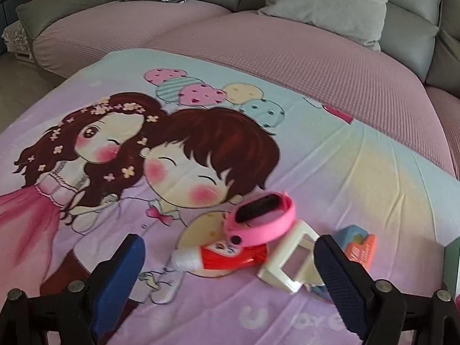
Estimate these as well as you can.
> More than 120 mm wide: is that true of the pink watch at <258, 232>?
No
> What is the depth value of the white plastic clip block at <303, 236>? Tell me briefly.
The white plastic clip block at <303, 236> sits about 179 mm away.
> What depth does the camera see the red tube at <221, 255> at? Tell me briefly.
173 mm from the camera.
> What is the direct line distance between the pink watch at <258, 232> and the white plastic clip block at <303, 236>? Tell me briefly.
I get 40 mm.
